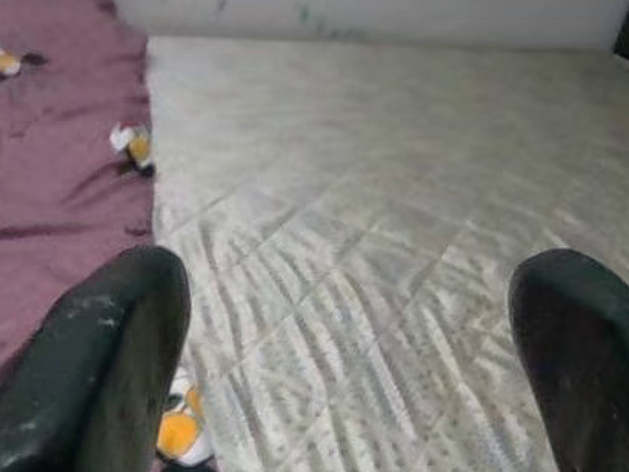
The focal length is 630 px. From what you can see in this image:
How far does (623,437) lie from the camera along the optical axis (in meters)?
0.07

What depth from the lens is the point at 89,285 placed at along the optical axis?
0.267 feet

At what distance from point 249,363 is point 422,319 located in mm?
198

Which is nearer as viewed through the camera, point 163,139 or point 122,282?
point 122,282

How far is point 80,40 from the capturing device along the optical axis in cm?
104.1

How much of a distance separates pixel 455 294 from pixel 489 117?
555 mm

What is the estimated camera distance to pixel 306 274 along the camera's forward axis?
71.0cm

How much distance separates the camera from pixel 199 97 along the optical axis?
105.6 centimetres

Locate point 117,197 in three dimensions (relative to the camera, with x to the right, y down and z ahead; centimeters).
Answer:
(-23.6, -4.5, 74.8)

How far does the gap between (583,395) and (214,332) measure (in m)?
0.56

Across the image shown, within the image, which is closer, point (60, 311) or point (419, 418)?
point (60, 311)

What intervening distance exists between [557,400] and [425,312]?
60.7 cm

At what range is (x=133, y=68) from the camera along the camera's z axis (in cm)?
103.4

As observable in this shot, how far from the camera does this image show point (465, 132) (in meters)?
1.09

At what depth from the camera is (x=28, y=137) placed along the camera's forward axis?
81.1cm

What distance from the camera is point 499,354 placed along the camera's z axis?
64.6 centimetres

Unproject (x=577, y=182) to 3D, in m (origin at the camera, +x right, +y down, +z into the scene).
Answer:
(0.416, -0.085, 0.993)

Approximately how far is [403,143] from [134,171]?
438mm

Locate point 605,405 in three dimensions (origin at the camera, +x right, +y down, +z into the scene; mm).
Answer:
(34, 20, 74)

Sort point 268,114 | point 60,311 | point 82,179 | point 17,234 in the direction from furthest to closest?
point 268,114 > point 82,179 > point 17,234 > point 60,311

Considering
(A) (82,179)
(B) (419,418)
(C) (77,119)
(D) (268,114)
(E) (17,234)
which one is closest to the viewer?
(B) (419,418)

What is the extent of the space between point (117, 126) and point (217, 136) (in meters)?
0.16

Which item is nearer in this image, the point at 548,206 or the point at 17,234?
the point at 17,234
